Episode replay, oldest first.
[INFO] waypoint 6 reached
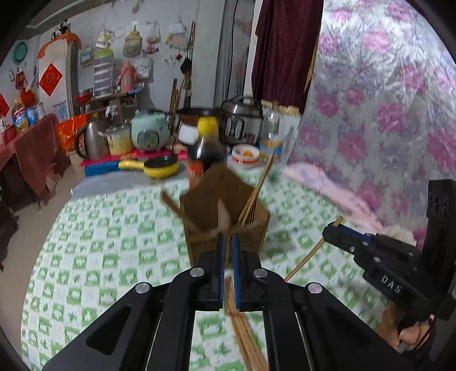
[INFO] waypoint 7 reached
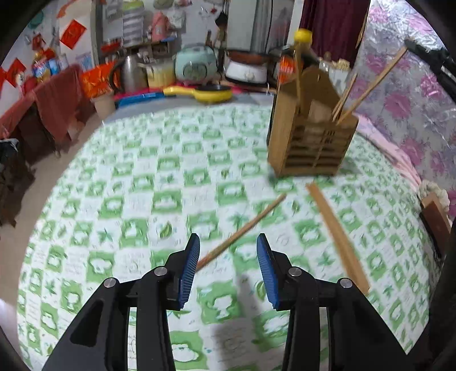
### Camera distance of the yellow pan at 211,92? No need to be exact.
56 centimeters

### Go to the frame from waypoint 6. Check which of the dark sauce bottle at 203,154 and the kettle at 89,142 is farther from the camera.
the kettle

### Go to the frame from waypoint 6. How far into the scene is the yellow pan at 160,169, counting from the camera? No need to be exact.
63 centimeters

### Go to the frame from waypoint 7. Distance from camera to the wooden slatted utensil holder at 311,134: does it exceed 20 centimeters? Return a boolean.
true

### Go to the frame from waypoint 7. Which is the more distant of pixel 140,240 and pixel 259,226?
pixel 259,226

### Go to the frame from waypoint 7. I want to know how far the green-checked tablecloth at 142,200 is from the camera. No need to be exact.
24 centimeters

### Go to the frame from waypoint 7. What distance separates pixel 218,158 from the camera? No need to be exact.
32 centimeters

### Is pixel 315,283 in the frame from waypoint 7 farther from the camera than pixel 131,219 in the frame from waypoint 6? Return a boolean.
false

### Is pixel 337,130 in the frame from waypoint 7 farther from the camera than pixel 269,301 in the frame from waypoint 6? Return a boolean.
true

